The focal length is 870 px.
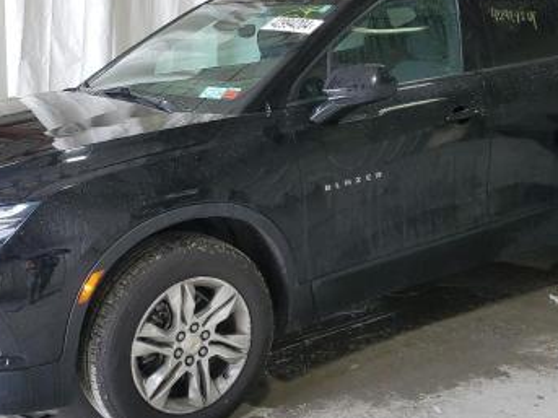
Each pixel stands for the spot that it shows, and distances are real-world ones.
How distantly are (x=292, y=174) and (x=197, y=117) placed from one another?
1.28ft

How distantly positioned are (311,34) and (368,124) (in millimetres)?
405

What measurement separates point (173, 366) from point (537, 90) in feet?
6.92

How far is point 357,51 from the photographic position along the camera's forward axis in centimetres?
342

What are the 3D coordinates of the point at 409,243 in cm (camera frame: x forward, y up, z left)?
(350, -14, -52)

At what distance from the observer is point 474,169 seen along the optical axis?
3679mm

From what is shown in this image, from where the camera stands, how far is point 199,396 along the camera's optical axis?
2973 millimetres

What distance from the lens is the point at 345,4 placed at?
3448 mm

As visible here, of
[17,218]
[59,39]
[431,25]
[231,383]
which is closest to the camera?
[17,218]

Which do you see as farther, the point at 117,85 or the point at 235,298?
the point at 117,85

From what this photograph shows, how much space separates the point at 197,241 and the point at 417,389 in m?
1.09

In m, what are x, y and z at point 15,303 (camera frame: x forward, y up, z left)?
(2.55, -0.28, 0.77)

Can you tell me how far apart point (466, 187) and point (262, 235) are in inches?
41.4

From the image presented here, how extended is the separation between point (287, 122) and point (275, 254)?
472 mm

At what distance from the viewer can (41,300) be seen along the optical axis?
2581 mm

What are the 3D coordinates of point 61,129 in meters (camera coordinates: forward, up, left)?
(3.03, 0.28, 0.76)

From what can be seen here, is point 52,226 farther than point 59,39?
No

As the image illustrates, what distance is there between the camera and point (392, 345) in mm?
3775

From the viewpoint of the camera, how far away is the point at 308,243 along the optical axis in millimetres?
3176

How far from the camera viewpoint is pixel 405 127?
11.2 ft

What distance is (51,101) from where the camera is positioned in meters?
3.60

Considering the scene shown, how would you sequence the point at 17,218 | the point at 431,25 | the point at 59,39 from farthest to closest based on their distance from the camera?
the point at 59,39, the point at 431,25, the point at 17,218

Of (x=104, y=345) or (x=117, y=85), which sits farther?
(x=117, y=85)
